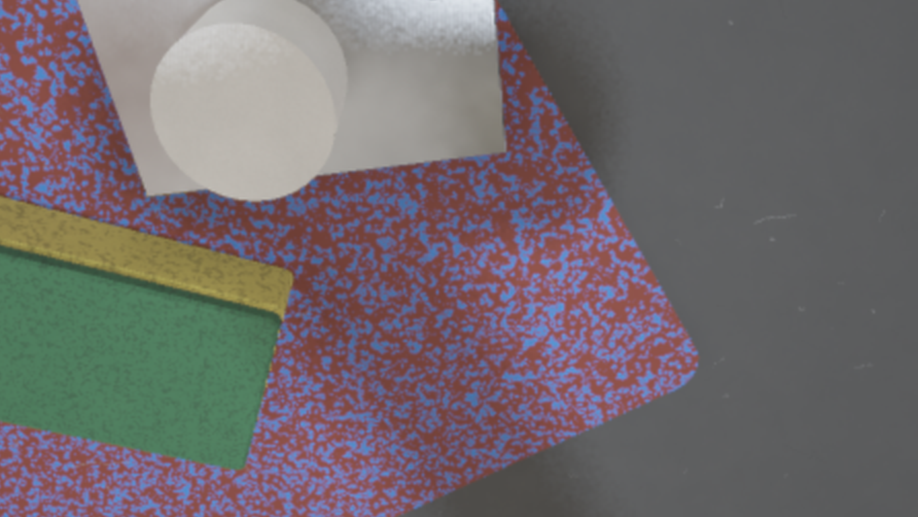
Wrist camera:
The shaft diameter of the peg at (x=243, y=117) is 4 centimeters.
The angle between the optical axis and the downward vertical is 30°.
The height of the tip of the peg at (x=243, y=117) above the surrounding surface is 3 centimeters.
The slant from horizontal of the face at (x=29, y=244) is 89°.
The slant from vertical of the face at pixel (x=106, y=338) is 90°.
